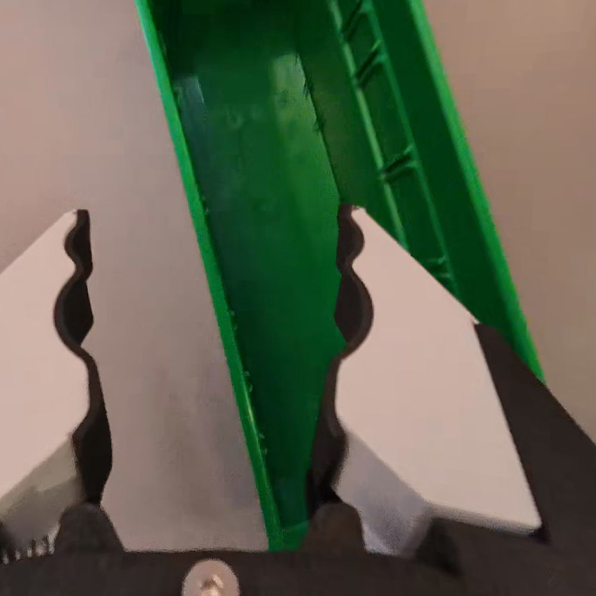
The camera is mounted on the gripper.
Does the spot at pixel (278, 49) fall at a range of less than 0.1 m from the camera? Nope
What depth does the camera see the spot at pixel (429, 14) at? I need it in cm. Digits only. 29
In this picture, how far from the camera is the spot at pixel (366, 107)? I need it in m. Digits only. 0.22
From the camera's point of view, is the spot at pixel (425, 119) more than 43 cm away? Nope
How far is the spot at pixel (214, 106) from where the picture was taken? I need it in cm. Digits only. 26
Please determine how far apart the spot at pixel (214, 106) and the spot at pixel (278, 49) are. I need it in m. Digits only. 0.05
